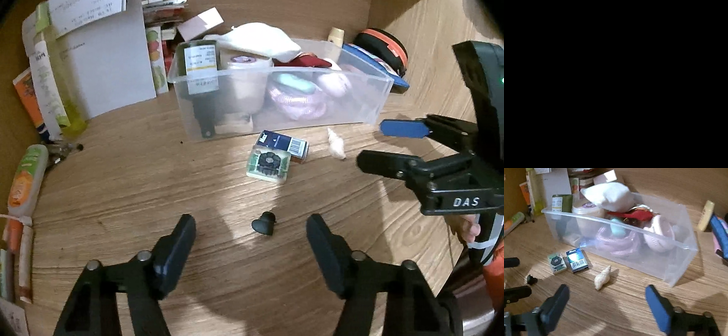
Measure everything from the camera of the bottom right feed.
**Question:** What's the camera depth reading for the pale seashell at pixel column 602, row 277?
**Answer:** 15.5 cm.

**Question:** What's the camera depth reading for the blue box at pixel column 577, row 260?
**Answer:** 18.5 cm.

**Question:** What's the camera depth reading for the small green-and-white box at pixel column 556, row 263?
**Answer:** 17.2 cm.

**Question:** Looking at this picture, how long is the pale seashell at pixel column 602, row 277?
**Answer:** 3.2 cm.

